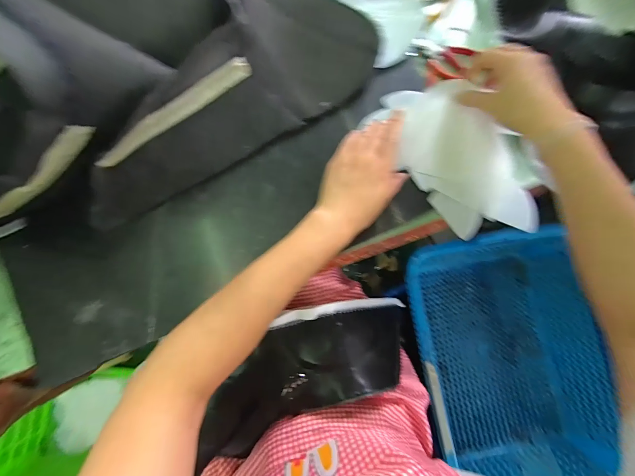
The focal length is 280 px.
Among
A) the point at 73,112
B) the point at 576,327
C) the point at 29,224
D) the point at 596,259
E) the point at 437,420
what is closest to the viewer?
the point at 73,112

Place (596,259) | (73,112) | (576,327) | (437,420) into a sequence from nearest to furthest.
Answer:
1. (73,112)
2. (596,259)
3. (437,420)
4. (576,327)

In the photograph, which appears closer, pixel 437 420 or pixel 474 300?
pixel 437 420

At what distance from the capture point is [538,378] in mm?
611

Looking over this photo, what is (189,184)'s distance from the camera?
346mm

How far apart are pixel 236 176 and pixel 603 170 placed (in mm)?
394

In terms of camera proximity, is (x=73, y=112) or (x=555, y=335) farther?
(x=555, y=335)

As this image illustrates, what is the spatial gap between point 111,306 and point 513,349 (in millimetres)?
757

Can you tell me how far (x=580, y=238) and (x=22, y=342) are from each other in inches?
25.90

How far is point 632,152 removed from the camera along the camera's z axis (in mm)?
372

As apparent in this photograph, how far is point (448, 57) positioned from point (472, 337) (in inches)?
21.74

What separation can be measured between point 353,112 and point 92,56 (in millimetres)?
281

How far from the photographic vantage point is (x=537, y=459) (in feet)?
1.846

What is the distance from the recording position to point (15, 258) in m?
0.338

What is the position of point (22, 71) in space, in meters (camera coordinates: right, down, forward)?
(-0.214, -0.121, 0.202)

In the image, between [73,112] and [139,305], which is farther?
[139,305]

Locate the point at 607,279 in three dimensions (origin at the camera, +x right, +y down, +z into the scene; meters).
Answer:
(0.289, 0.041, 0.277)

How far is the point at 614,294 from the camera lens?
270 millimetres

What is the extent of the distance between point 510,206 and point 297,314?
0.322 meters

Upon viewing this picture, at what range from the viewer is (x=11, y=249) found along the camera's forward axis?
339 millimetres

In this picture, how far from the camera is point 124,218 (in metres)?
0.332

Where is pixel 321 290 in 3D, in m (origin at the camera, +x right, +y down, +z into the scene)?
(0.006, 0.085, 0.452)

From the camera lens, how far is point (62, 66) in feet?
0.724
